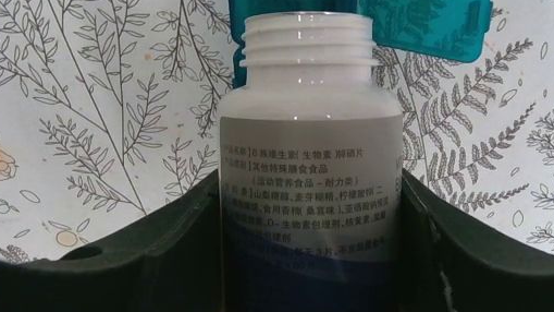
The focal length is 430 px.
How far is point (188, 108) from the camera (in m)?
0.17
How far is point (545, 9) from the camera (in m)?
0.16
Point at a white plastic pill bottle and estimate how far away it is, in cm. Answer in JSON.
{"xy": [311, 133], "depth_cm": 9.8}
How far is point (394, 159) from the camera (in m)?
0.11
